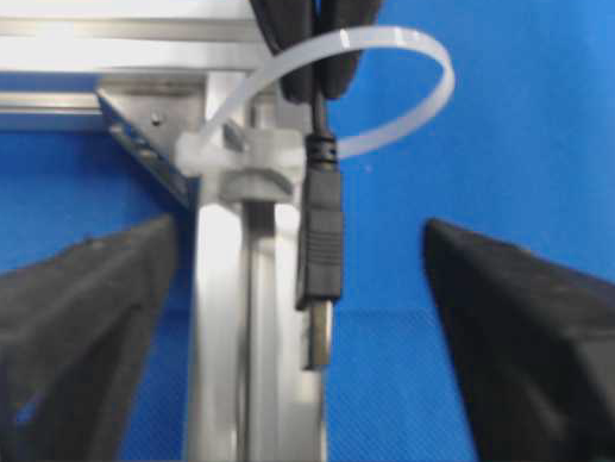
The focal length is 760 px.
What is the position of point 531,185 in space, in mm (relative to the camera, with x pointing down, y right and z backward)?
(-14, 66, -226)

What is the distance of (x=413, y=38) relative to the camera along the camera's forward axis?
14.7cm

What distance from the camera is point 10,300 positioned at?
96 millimetres

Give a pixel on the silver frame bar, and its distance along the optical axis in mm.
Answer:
(221, 319), 166 mm

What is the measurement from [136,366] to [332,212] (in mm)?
47

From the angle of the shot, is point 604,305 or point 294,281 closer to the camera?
point 604,305

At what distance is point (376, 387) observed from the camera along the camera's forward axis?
0.632 feet

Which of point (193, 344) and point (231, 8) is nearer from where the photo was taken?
point (193, 344)

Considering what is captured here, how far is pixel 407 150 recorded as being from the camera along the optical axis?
228mm

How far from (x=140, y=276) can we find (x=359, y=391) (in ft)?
0.260

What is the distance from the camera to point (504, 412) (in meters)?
0.121

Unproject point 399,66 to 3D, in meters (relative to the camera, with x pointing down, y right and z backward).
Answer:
(-0.053, 0.030, -0.244)

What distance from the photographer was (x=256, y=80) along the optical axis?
5.98 inches

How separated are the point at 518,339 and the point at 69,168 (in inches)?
6.00

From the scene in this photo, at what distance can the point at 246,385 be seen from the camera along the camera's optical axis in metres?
0.162

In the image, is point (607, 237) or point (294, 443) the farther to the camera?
point (607, 237)

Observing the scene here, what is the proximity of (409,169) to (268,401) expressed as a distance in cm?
9.4

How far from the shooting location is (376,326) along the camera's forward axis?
0.200 m
